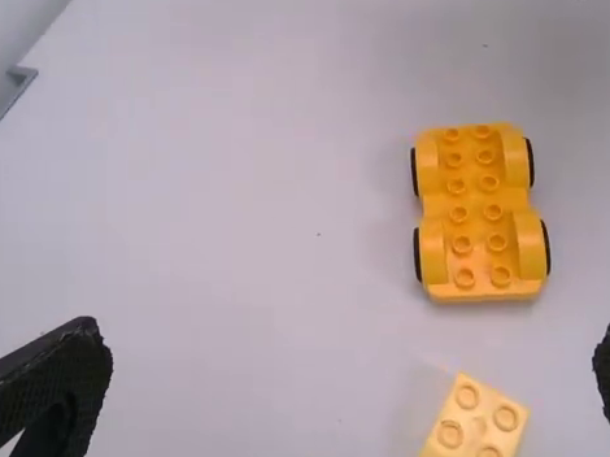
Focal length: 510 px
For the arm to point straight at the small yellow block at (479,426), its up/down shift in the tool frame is 10.6 cm down.
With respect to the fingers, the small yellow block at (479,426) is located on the right.
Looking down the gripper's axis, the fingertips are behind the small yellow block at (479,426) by 6.1 cm.
